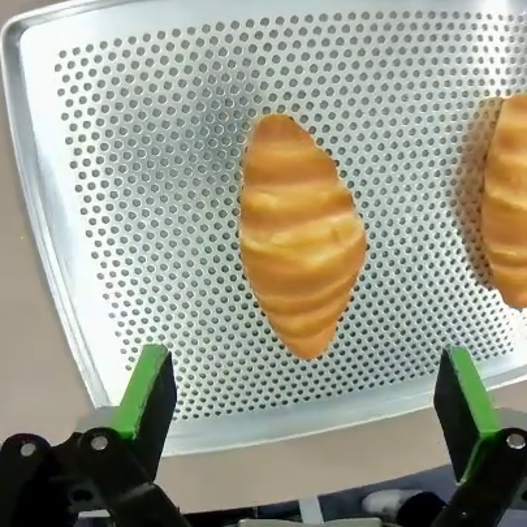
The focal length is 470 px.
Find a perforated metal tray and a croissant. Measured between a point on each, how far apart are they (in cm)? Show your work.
Perforated metal tray: pixel (138, 87), depth ≈ 23.9 cm
Croissant: pixel (299, 224), depth ≈ 23.3 cm
Difference across the image ≈ 11.6 cm
Depth difference = 23.9 − 23.3 = 0.6 cm
Straight-line distance = √(difference across the image² + depth difference²) = √(11.6² + 0.6²) = 11.6 cm
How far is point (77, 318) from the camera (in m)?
0.27
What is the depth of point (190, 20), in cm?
23.0
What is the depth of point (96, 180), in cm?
24.9
